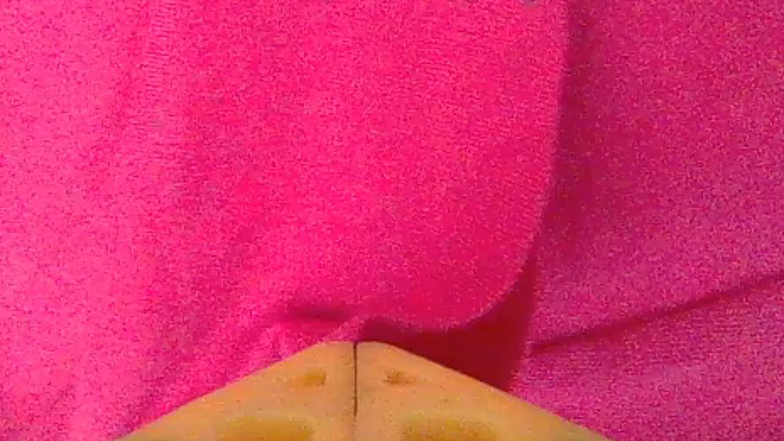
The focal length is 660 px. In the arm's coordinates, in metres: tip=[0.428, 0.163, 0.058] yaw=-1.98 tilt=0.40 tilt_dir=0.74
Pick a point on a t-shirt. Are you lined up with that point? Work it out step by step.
T-shirt: at (235, 31)
Spot straight below the gripper: (408, 295)
Error right in the image ≈ -0.033 m
Error up in the image ≈ 0.043 m
Image right, in the arm's axes = (cos(yaw), sin(yaw)) = (cos(-1.98), sin(-1.98)) = (-0.398, -0.917)
Image up, in the arm's axes = (-sin(yaw), cos(yaw)) = (0.917, -0.398)
Move = error right × image right + error up × image up = -0.033 × (-0.398, -0.917) + 0.043 × (0.917, -0.398) = (0.053, 0.013) m
New position = tip + move = (0.428, 0.163) + (0.053, 0.013) = (0.481, 0.176) m
Distance to move = √(0.053² + 0.013²) = 0.055 m
Lined up (within 0.02 m)? 0.055 ≥ 0.02, so no
